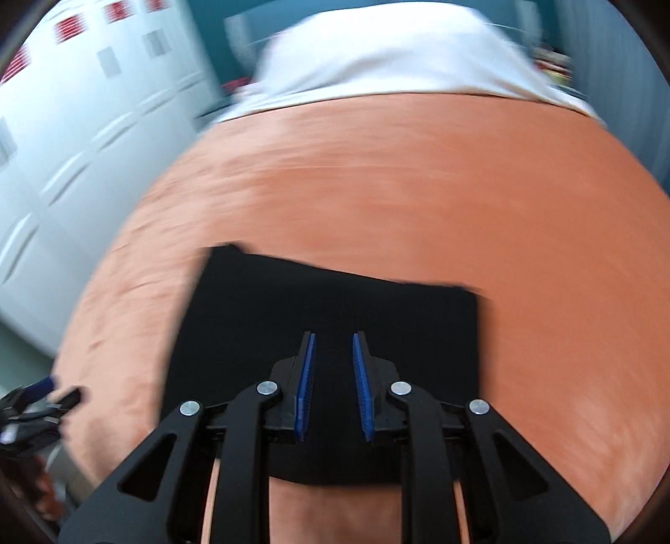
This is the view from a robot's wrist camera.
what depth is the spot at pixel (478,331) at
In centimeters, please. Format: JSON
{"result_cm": 20.0}
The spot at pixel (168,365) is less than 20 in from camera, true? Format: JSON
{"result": true}
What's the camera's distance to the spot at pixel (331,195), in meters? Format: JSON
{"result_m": 0.370}
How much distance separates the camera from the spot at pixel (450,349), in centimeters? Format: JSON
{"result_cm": 19.4}
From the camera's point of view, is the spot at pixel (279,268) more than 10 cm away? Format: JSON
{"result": true}
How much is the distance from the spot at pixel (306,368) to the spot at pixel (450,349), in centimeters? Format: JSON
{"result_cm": 15.0}
